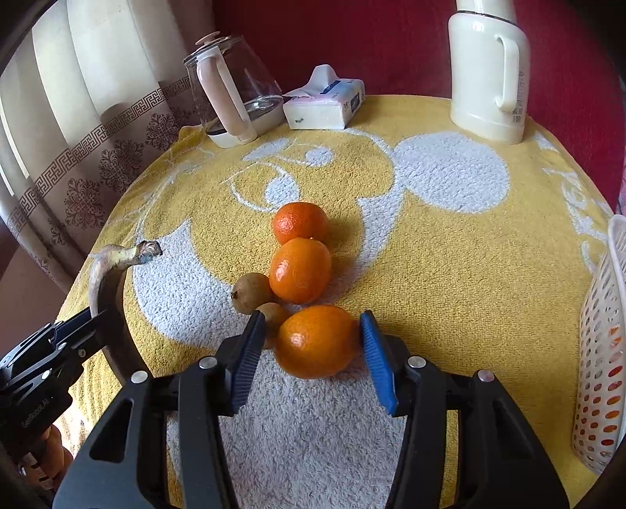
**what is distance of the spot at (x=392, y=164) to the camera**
21.9 cm

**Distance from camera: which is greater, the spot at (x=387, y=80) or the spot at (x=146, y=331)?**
The spot at (x=387, y=80)

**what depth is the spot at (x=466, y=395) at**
6.0 cm

